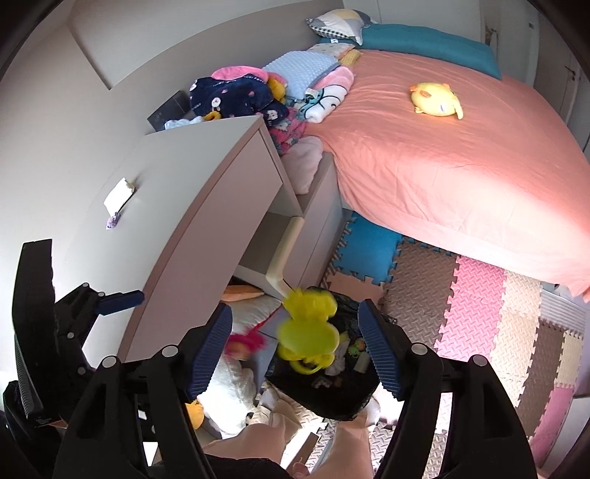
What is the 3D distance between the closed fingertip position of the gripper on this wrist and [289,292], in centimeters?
55.6

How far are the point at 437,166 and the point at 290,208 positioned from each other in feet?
1.575

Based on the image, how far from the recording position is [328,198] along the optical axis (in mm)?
792

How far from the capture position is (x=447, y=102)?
55.9 cm

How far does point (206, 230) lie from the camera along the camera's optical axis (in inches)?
12.97

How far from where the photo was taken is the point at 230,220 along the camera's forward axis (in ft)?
1.235

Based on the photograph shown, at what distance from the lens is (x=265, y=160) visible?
41.7 cm

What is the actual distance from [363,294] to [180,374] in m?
0.911

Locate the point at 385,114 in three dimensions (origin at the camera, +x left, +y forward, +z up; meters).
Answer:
(-0.337, 0.688, 0.497)

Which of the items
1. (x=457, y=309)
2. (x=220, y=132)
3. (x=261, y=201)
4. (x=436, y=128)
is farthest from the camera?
(x=457, y=309)

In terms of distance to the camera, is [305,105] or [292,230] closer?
[292,230]

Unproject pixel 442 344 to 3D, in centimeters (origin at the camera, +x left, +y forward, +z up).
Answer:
(-58.5, 69.6, -38.1)

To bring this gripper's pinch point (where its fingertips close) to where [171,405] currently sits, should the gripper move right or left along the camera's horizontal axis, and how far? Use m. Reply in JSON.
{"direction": "left", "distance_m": 0.037}

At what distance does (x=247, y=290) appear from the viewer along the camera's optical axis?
0.866 m

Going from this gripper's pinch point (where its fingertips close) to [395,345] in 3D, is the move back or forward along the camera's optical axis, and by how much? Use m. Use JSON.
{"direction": "back", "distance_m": 0.052}

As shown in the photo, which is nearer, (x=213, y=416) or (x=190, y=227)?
(x=190, y=227)

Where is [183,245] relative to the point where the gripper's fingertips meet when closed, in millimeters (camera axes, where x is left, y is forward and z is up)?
(159, 164, 40)

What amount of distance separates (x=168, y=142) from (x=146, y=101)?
31.2cm

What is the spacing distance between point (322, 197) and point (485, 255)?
0.736 m

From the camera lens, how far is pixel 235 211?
0.382 metres

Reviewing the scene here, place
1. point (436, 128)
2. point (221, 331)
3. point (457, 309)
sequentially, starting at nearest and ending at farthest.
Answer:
point (221, 331), point (436, 128), point (457, 309)

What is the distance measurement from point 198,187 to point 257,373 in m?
0.833

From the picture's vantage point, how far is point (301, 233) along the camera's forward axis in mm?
653

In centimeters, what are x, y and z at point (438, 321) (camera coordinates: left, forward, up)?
(-57.8, 74.2, -29.5)

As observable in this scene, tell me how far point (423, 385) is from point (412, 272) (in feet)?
3.071

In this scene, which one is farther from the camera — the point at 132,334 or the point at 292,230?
the point at 292,230

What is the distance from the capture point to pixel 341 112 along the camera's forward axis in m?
0.736
